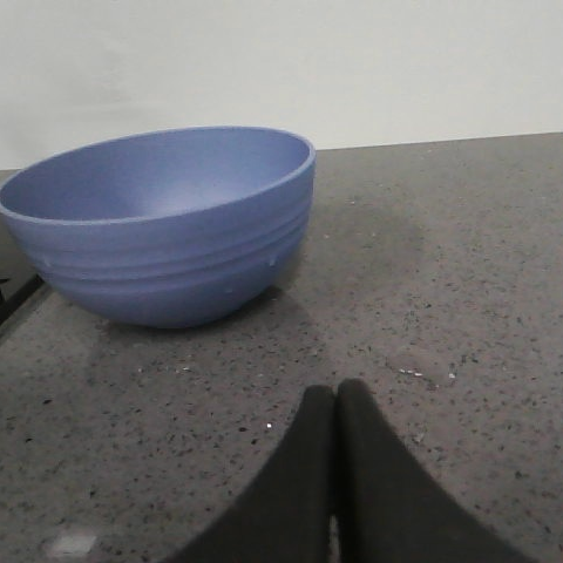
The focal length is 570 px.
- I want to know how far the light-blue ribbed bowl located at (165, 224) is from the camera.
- 21.8 centimetres
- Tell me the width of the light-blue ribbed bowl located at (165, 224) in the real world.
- 12.2 centimetres
